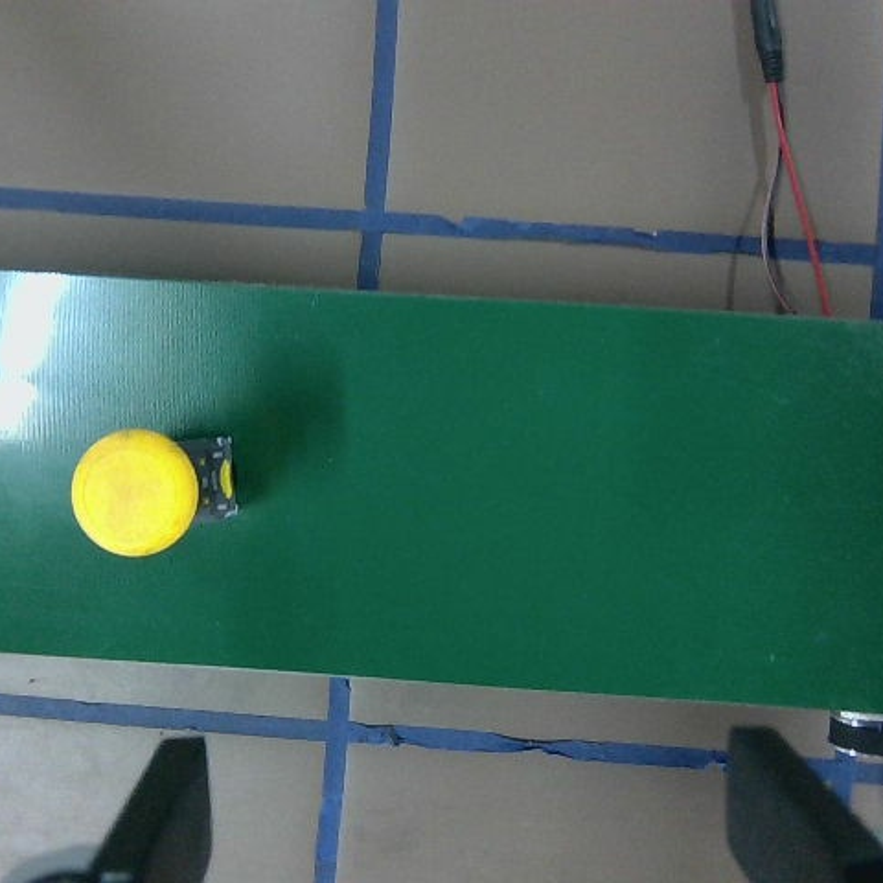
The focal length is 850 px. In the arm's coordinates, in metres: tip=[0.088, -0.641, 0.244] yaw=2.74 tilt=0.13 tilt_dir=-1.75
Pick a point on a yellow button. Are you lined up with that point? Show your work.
Yellow button: pixel (135, 486)
Going straight down, the gripper lands at: (446, 609)
Error right in the picture ≈ -0.104 m
Error up in the picture ≈ 0.049 m
Picture right, in the arm's axes = (cos(yaw), sin(yaw)) = (cos(2.74), sin(2.74)) = (-0.920, 0.391)
Picture up, in the arm's axes = (-sin(yaw), cos(yaw)) = (-0.391, -0.920)
Move = error right * picture right + error up * picture up = -0.104 * (-0.920, 0.391) + 0.049 * (-0.391, -0.920) = (0.077, -0.086) m
Goal = tip + move = (0.088, -0.641) + (0.077, -0.086) = (0.165, -0.727) m
Distance to move = sqrt(0.077^2 + (-0.086)^2) = 0.115 m
Lined up (within 0.02 m)? 0.115 >= 0.02, so no
